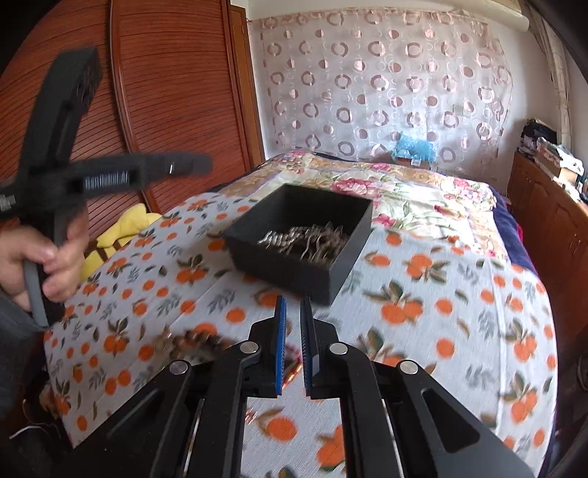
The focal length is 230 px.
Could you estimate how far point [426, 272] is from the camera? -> Around 0.7 feet.
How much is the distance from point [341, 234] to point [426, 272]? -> Around 0.4 feet.
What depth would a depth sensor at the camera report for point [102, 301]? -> Around 0.8 feet.
